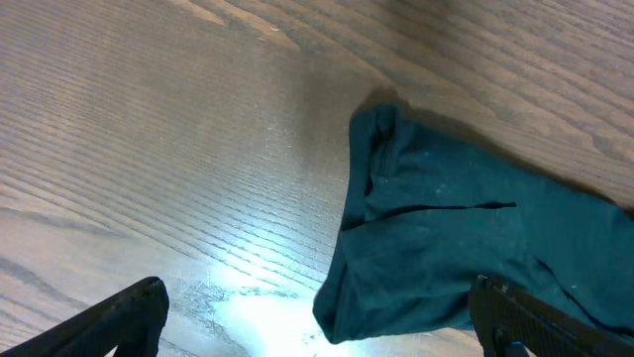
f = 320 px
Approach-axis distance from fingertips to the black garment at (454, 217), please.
approximately 5.5 inches
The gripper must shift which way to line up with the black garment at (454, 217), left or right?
right
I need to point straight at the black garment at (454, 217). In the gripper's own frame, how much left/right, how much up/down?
right 4.1 inches; down 2.5 inches
